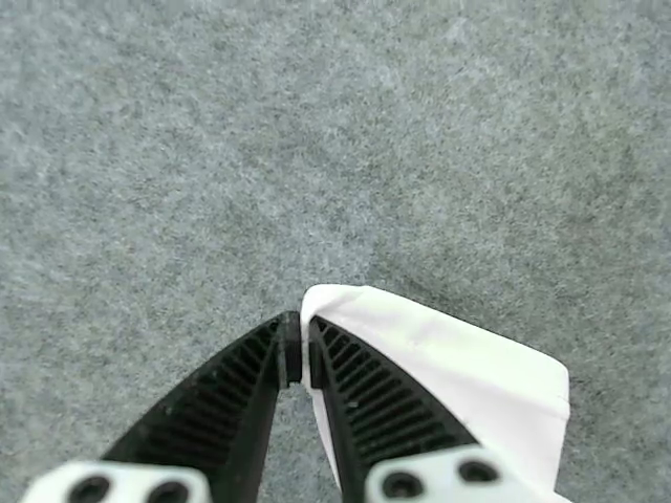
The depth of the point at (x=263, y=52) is 0.168 m.
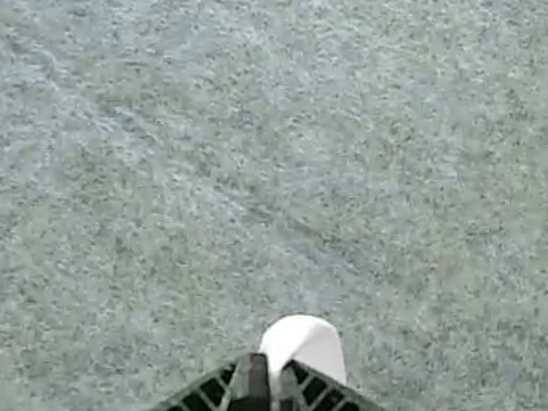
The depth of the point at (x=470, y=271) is 0.217 m.
